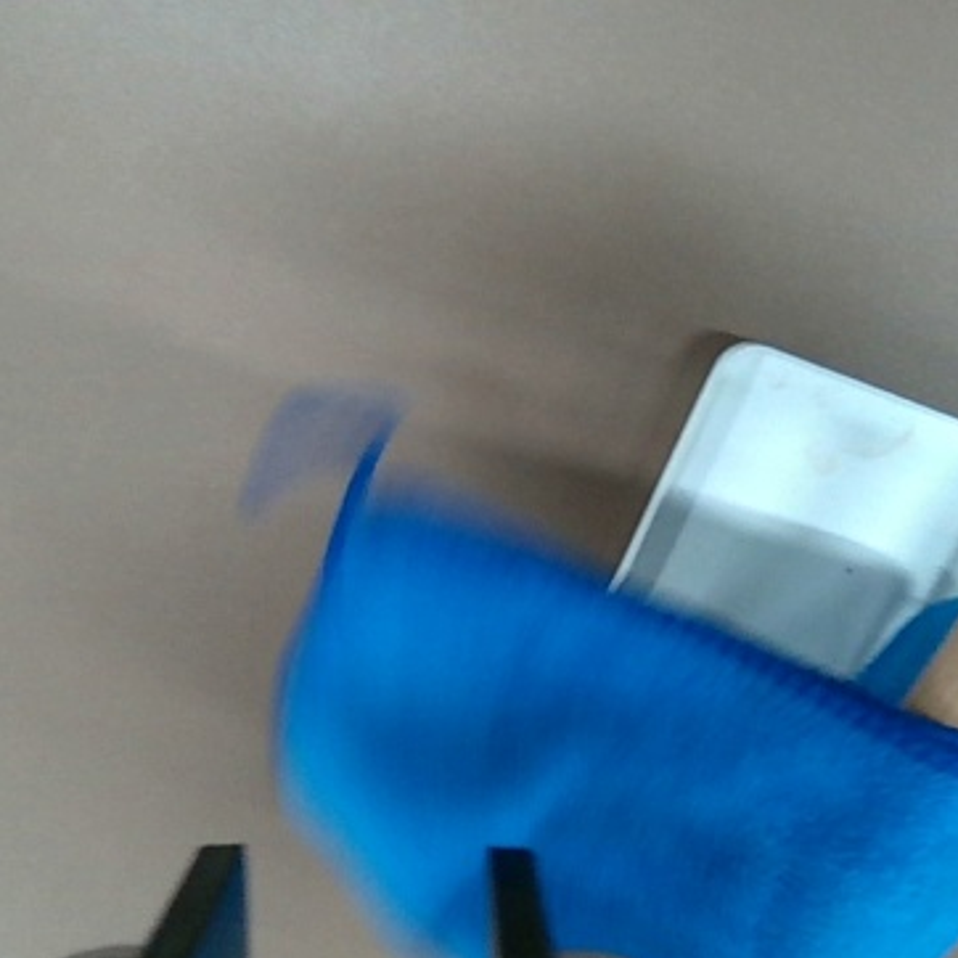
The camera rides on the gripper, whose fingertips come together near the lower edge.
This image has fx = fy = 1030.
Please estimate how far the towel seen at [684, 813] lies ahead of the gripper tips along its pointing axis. About 51 millimetres
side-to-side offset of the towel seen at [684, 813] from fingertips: Right 64 millimetres
